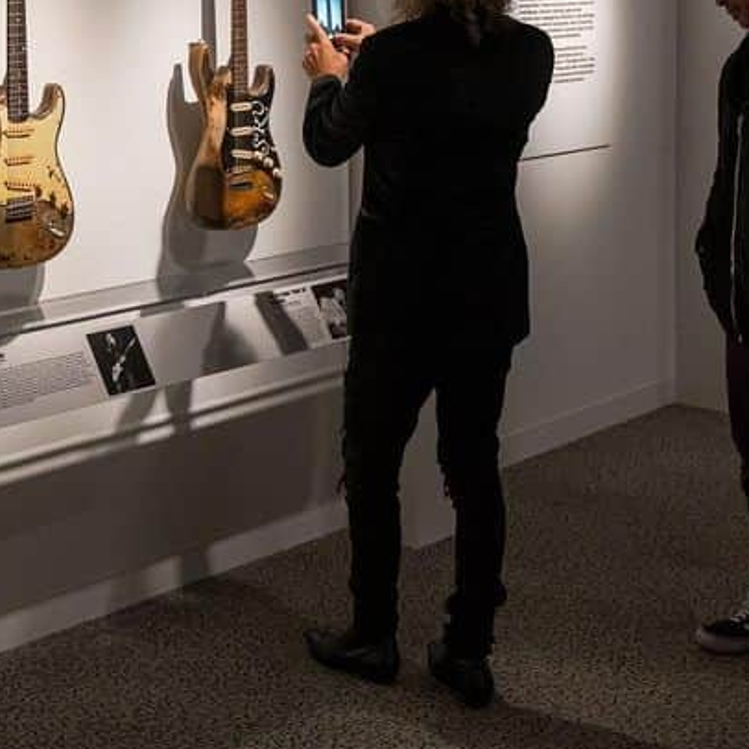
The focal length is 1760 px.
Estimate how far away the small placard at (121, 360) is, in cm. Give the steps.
Endpoints: (110, 328), (133, 392)
Actual size ≈ 14.2 cm
Size in pixels = √((133 − 110)² + (392 − 328)²) = 68 px
Distance = focal length × actual size / size in pixels = 1760 × 14.2 / 68 = 367.5 cm
